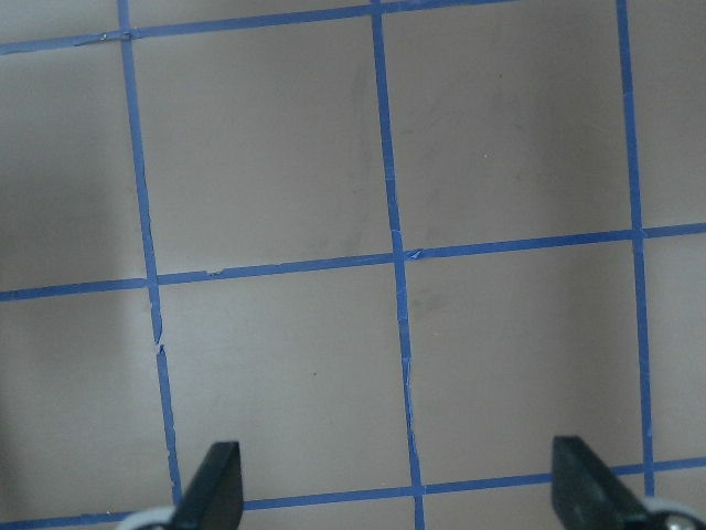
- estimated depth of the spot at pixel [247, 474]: 51.5 cm
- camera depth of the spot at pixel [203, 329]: 50.5 cm
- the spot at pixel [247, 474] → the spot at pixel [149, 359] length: 15.1 cm
